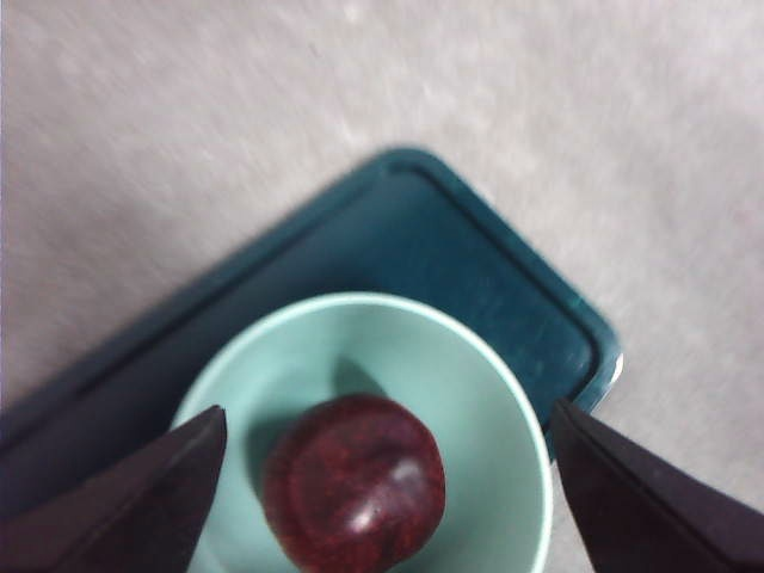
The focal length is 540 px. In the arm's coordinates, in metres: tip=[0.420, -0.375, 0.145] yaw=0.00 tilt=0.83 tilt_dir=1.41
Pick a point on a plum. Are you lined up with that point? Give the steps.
Plum: at (355, 484)
Where the gripper would land if lowered vertically: (365, 456)
Error right in the picture ~ -0.003 m
Error up in the picture ~ -0.008 m
Picture right, in the arm's axes = (cos(yaw), sin(yaw)) = (cos(0.00), sin(0.00)) = (1.000, 0.000)
Picture up, in the arm's axes = (-sin(yaw), cos(yaw)) = (0.000, 1.000)
Move = error right * picture right + error up * picture up = -0.003 * (1.000, 0.000) + (-0.008) * (0.000, 1.000) = (-0.003, -0.008) m
Goal = tip + move = (0.420, -0.375) + (-0.003, -0.008) = (0.417, -0.383) m
Distance to move = sqrt((-0.003)**2 + (-0.008)**2) = 0.009 m
Lined up (within 0.02 m)? 0.009 < 0.02, so yes
